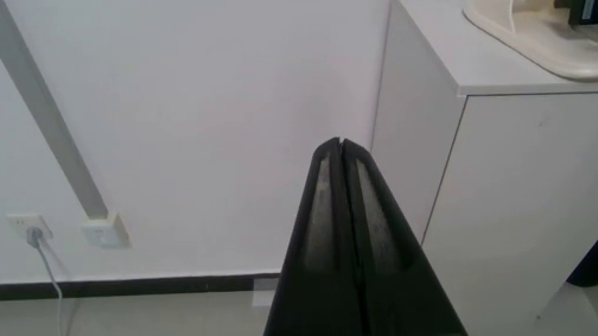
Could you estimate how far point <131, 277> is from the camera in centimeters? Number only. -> 94.1
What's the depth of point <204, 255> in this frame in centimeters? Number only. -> 89.8
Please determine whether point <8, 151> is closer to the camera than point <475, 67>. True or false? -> false
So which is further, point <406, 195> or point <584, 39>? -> point <406, 195>
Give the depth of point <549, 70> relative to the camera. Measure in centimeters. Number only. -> 33.5
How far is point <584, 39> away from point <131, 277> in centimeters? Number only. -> 96.8
